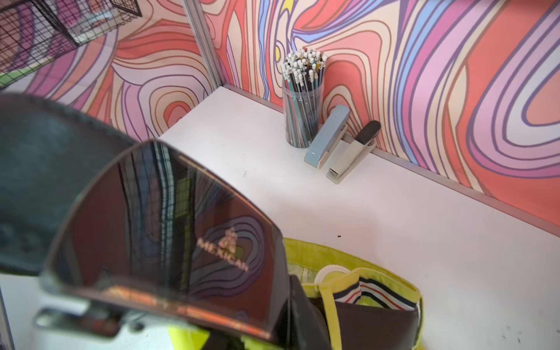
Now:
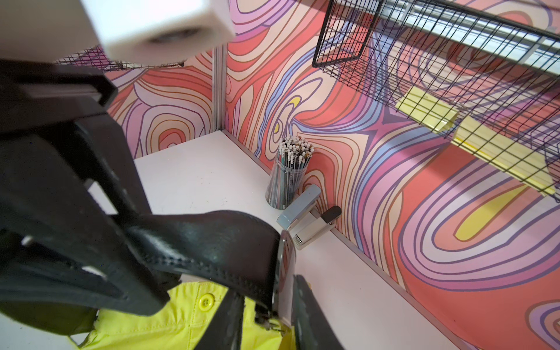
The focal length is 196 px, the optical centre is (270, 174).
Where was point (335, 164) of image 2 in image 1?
[360, 67]
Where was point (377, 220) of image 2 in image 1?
[432, 119]
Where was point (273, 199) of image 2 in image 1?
[295, 139]
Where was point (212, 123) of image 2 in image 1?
[211, 81]
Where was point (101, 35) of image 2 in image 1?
moved
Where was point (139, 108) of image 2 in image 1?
[130, 92]
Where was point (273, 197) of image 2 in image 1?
[294, 136]
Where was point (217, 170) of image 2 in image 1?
[229, 128]
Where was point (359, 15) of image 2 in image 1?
out of view
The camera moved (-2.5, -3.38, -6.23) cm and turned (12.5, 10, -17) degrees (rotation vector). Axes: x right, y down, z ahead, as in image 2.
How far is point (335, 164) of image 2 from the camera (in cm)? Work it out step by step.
Match in image 1: (360, 67)
Lens distortion: small, but non-square pixels can throw off triangulation
Depth by eye ≈ 51.9 cm
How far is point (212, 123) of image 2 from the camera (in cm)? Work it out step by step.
Match in image 1: (211, 81)
Lens distortion: small, but non-square pixels can throw off triangulation
Depth by eye ≈ 78.1 cm
